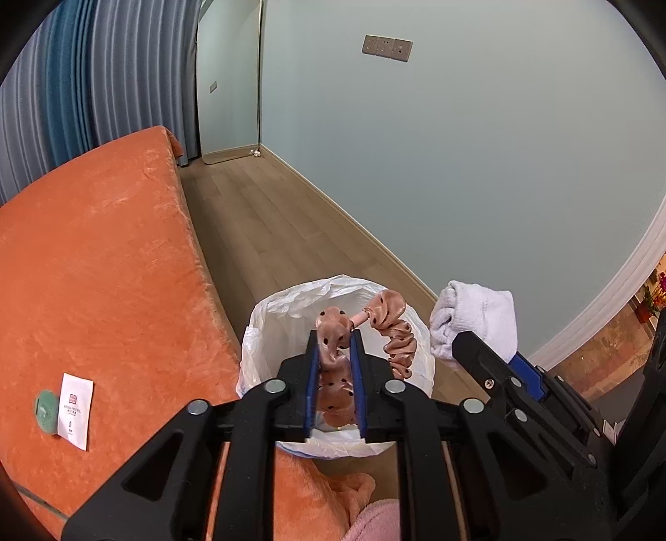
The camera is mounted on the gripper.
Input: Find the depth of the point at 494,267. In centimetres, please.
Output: Close to 76.6 centimetres.
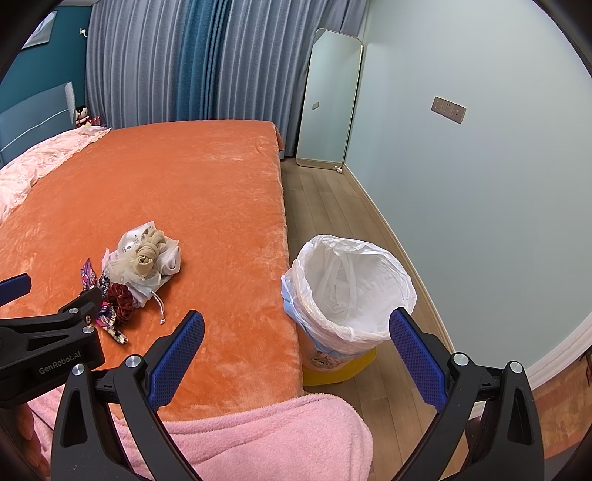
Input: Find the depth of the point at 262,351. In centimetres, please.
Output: Close to 33.3 centimetres.
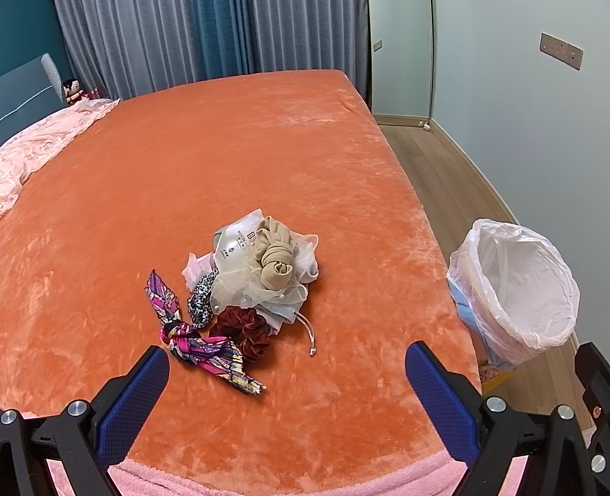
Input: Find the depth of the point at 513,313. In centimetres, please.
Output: Close to 50.2 centimetres.
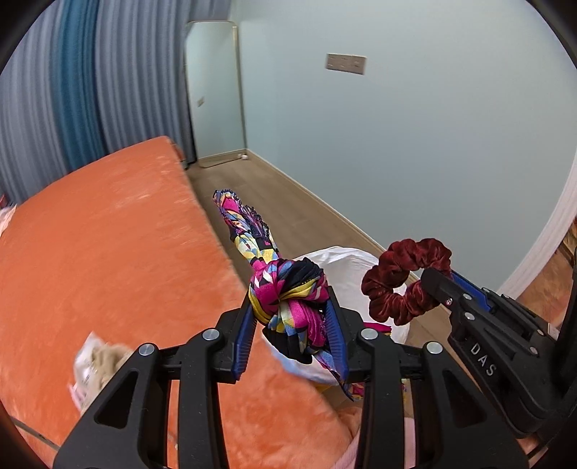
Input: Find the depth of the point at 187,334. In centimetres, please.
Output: Close to 32.5 centimetres.
